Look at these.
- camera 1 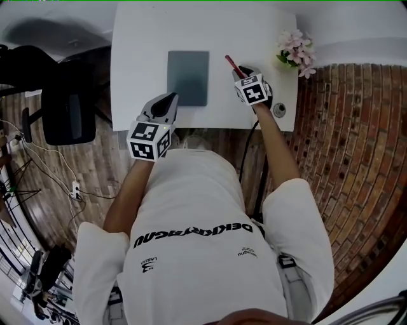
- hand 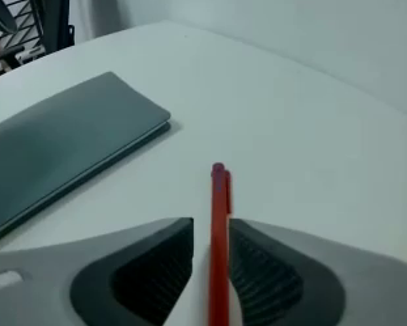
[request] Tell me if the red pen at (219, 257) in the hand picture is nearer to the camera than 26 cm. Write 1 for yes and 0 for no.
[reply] 1
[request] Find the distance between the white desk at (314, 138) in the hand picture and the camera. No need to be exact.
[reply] Approximately 21 cm.
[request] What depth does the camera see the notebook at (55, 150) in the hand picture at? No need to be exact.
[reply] About 17 cm from the camera.
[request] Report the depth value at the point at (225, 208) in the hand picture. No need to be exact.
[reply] 15 cm from the camera.
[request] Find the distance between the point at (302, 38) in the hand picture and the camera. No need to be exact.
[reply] I'd say 30 cm.
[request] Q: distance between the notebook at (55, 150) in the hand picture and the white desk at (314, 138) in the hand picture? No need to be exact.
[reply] 28 cm or so.
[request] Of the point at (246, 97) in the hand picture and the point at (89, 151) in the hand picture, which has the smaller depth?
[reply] The point at (89, 151) in the hand picture sits closer.
